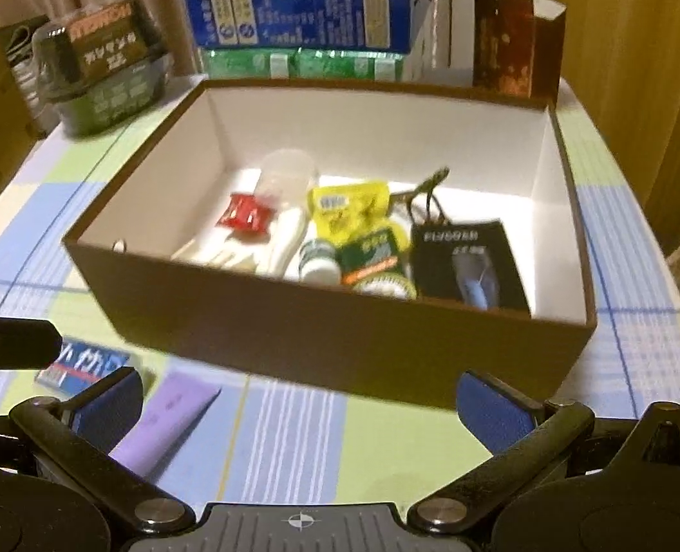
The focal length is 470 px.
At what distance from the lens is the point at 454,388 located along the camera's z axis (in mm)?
297

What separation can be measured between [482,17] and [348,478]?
21.03 inches

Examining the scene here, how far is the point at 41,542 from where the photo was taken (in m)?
0.04

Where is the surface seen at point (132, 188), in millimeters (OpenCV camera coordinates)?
(-167, -70, 359)

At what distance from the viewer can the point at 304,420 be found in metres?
0.33

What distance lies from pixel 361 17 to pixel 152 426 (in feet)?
1.48

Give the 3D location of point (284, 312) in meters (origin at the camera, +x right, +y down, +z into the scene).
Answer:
(-0.032, 0.022, 0.279)

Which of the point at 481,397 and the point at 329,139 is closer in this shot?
the point at 481,397

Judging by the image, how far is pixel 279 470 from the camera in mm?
301

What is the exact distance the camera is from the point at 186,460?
0.998ft

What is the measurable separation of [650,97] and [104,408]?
89.1 cm

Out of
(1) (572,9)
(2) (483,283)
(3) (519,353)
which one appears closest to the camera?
(3) (519,353)

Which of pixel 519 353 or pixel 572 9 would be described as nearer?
pixel 519 353

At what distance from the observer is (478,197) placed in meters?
0.47

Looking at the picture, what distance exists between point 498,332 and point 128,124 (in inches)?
23.18

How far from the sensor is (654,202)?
841 mm

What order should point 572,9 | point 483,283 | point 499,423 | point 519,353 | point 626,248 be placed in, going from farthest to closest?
point 572,9 > point 626,248 > point 483,283 > point 519,353 > point 499,423

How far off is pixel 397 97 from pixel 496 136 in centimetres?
9.8

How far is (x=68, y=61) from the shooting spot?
50.6cm

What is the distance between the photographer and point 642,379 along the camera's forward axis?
0.32m

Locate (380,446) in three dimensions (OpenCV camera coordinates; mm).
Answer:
(29, 114, 310)

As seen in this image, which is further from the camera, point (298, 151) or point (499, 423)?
point (298, 151)

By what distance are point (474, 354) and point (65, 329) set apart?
1.135 ft
